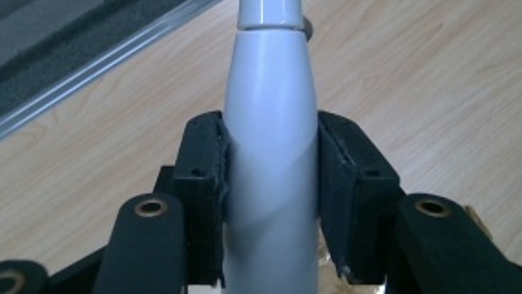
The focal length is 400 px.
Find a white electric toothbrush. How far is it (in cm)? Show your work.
Position in the image: (269, 293)
Edges: (225, 122), (316, 122)
Span in the image = 316 - 225 = 91 px
Real span: about 2.2 cm
Depth = focal length * real span / span in the image = 400 * 2.2 / 91 = 9.7 cm
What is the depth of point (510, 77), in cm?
34.4
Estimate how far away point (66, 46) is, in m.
1.266
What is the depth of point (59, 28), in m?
1.289
